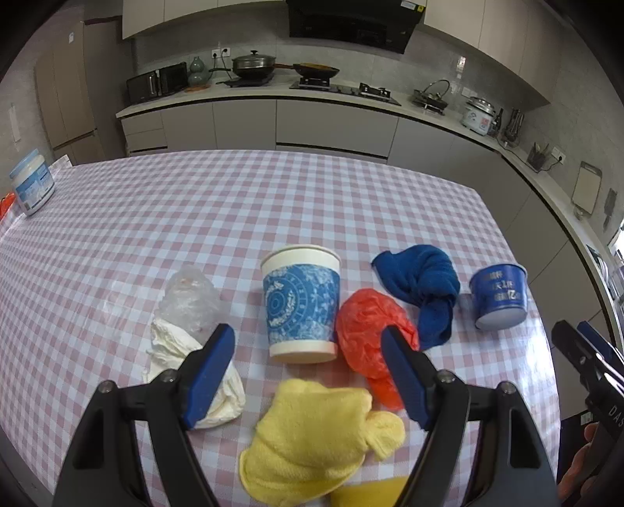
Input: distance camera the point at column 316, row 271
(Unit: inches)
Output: 6.9
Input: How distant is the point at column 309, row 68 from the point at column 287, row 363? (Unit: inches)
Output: 65.6
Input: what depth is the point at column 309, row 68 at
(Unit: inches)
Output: 45.1
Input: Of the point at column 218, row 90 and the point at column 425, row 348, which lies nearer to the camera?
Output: point at column 425, row 348
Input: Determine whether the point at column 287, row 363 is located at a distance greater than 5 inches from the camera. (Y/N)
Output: Y.
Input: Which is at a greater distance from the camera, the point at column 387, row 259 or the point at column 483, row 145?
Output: point at column 483, row 145
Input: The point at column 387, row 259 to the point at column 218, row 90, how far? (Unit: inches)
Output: 65.2
